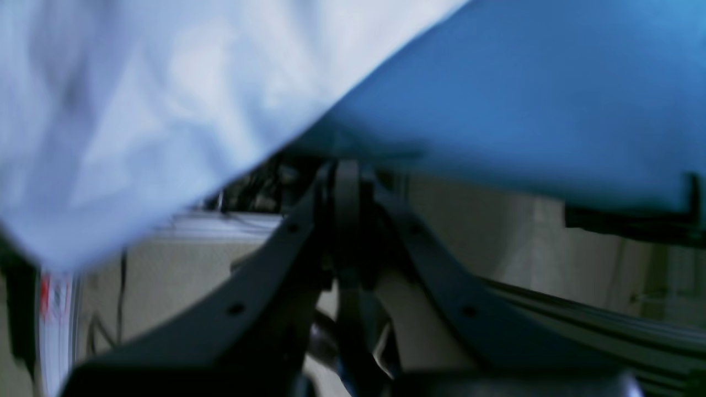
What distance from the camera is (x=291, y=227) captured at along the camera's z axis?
0.086m

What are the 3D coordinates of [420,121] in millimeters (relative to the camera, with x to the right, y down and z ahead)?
(40, -46, 181)

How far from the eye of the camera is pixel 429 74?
181 mm

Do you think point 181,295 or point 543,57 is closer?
point 543,57

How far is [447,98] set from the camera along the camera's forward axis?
187 mm

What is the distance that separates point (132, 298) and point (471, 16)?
804 millimetres

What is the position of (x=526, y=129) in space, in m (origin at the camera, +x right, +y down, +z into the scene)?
(0.119, -0.048, 0.209)

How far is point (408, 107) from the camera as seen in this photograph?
0.177 m

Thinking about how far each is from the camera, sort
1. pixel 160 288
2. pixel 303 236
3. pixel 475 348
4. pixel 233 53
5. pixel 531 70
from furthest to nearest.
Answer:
pixel 160 288 → pixel 531 70 → pixel 233 53 → pixel 303 236 → pixel 475 348

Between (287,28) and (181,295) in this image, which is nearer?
(287,28)

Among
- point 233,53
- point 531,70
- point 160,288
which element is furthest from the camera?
point 160,288

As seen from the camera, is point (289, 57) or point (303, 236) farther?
point (289, 57)

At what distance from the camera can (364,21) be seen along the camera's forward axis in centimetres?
16.1

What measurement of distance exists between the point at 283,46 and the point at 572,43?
20.9 cm

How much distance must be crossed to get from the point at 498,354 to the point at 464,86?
17.8 centimetres

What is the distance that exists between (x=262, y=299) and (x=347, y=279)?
43 millimetres

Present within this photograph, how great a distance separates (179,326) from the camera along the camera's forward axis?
0.053m

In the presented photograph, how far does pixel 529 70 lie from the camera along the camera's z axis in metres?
0.206

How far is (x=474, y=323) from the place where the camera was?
0.054 metres

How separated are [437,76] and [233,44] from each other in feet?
0.377

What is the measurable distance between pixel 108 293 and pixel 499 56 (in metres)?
0.814

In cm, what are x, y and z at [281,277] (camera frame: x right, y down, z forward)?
(-1.6, 1.7, 6.6)

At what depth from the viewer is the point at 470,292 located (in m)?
0.062
